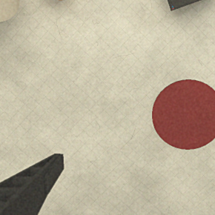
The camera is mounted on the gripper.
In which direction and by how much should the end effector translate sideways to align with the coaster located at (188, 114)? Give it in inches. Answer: 1.5 right
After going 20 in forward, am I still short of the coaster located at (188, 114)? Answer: no
